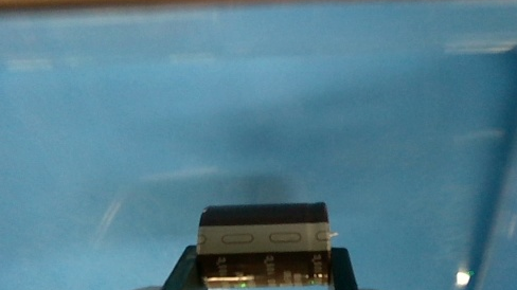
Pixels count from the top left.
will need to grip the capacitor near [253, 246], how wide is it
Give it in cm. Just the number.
2.9
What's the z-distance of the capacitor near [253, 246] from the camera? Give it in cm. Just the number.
14.1
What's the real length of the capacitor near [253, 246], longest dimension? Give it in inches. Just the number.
1.8
